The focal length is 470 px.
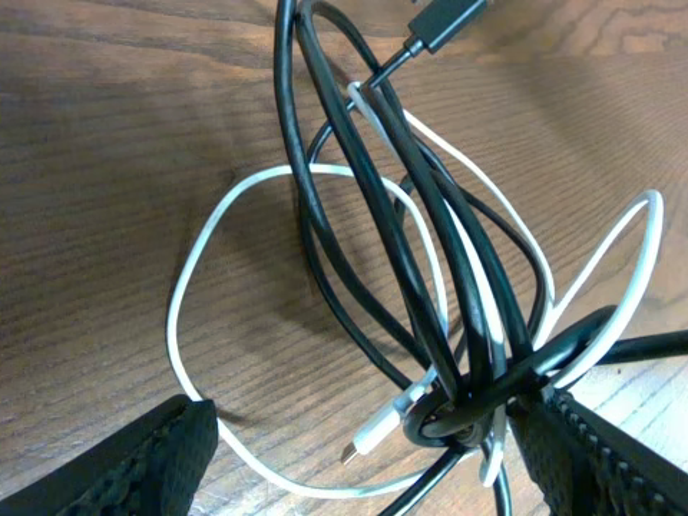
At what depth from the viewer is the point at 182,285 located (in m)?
0.168

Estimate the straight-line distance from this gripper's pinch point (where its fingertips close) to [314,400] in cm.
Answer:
9.6

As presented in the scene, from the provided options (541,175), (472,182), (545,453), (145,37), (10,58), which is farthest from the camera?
(541,175)

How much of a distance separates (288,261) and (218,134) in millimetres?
57

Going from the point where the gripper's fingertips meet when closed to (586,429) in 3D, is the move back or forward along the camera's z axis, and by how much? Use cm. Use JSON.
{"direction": "back", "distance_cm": 1.9}

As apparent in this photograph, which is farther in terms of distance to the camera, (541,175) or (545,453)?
(541,175)

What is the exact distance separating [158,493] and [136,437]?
13mm

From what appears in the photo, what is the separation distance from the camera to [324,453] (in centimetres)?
18.5

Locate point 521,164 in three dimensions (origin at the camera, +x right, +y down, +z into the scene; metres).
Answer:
(0.115, -0.061, 0.295)

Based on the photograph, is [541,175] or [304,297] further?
[541,175]

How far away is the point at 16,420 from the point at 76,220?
0.201ft

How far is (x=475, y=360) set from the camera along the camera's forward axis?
0.315 feet

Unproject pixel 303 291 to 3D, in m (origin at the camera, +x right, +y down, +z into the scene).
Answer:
(-0.016, 0.014, 0.193)

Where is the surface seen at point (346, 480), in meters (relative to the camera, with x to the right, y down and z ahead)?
(0.001, 0.090, 0.187)

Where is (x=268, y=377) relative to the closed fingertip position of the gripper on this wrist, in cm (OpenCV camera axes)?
(-3.3, 1.2, 8.4)

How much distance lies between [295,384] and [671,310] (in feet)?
1.167

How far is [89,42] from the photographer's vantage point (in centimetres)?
16.6

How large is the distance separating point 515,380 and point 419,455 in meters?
0.134

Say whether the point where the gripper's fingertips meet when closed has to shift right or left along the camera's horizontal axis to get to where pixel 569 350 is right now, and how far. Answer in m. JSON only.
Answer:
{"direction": "right", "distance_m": 0.040}

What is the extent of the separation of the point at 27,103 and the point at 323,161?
0.354 feet

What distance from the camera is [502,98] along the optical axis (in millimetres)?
297

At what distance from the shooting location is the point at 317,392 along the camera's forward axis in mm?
188

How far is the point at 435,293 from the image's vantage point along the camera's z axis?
22.8cm

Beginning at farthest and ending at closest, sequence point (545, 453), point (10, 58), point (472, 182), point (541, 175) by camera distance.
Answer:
point (541, 175)
point (472, 182)
point (10, 58)
point (545, 453)

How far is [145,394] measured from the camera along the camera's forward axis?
155 millimetres

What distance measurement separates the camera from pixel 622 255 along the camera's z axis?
0.346 meters
